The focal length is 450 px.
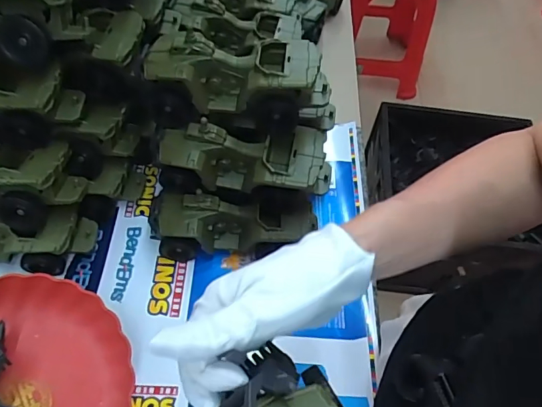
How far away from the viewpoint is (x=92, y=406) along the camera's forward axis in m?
0.452

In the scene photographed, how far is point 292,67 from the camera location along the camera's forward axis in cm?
43.8

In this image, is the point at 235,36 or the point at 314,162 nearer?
the point at 314,162

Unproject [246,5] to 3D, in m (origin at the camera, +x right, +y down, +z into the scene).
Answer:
(-0.034, -0.272, 0.620)

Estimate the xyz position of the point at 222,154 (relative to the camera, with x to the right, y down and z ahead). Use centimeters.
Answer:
(-5.2, -5.2, 48.3)

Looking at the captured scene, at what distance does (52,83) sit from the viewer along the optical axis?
42.7 centimetres

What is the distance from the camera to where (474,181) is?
0.320 metres

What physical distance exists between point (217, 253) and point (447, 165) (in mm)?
296

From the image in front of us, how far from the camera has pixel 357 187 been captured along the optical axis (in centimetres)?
61.5

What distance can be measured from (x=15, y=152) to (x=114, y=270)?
0.553 ft

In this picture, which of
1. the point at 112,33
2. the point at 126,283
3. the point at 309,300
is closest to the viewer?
the point at 309,300

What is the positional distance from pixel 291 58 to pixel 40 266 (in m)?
0.351

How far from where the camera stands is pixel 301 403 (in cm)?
24.6

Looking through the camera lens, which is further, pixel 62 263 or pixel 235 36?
pixel 235 36

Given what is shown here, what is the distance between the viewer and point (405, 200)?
30.4 centimetres

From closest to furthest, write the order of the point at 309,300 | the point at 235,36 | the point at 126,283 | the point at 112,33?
the point at 309,300, the point at 112,33, the point at 126,283, the point at 235,36

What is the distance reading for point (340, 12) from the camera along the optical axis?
0.829 metres

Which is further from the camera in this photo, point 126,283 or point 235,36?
point 235,36

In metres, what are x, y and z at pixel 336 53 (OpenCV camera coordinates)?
(0.133, -0.303, 0.911)

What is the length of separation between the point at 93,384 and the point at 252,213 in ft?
0.801

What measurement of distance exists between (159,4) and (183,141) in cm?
16.8

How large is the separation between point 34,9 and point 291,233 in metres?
0.327

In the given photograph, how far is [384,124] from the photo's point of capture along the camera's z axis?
4.192 ft
